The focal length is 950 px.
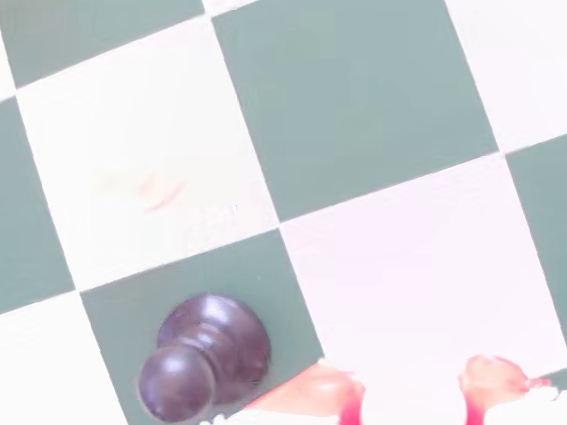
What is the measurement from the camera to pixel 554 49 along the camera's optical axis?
0.144m

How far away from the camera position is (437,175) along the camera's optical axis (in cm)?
14.8

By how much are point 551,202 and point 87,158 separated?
0.254ft

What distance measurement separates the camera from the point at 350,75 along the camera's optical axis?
0.491 feet

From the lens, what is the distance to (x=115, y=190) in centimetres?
15.7

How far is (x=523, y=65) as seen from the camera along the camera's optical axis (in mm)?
145

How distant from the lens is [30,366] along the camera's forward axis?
0.528ft

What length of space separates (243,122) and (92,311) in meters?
0.042

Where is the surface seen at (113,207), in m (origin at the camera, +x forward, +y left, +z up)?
(0.157, 0.029, 0.001)

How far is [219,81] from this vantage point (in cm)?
15.3

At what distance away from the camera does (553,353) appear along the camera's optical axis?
0.147 m

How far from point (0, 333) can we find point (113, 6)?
6.2 centimetres

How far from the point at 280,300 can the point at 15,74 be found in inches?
2.41

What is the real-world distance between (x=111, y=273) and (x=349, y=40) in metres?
0.056

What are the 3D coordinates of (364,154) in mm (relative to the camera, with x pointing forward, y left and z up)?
(150, -13, 9)

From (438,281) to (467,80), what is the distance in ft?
0.107

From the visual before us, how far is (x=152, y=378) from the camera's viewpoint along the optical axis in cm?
12.7

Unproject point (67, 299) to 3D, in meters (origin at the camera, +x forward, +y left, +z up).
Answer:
(0.159, 0.038, -0.015)
